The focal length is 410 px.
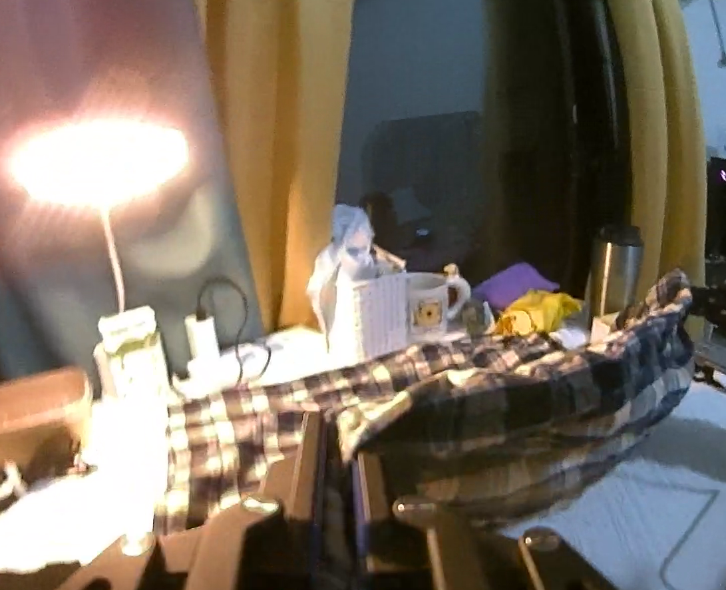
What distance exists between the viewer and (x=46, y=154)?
25.3 centimetres

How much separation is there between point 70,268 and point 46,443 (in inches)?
7.85

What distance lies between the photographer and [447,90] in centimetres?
99.5

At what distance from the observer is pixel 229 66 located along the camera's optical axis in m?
0.422

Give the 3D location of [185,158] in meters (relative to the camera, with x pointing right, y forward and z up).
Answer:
(-0.185, 0.388, 0.149)

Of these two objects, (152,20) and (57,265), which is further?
(57,265)

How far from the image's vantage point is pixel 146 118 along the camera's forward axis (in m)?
0.350

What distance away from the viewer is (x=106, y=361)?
1.353ft

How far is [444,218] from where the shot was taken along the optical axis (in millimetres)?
1101

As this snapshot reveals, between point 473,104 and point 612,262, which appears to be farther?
point 473,104

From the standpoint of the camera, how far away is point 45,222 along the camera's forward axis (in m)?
0.339

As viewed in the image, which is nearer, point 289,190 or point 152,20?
point 152,20

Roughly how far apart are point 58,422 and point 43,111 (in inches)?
12.86

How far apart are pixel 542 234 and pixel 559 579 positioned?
47.55 inches

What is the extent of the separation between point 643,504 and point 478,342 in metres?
0.297

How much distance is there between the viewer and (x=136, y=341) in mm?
401

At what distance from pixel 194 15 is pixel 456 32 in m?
0.880

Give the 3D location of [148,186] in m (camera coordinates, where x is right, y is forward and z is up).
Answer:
(-0.225, 0.379, 0.119)

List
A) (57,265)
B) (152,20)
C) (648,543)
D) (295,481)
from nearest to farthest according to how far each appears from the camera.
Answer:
(295,481)
(648,543)
(152,20)
(57,265)

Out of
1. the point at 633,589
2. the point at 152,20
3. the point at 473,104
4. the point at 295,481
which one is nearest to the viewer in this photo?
the point at 295,481

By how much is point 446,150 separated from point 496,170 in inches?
7.20

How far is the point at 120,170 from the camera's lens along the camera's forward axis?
32.6 centimetres

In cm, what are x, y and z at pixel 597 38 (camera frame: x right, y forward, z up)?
(63.8, 80.4, 70.0)
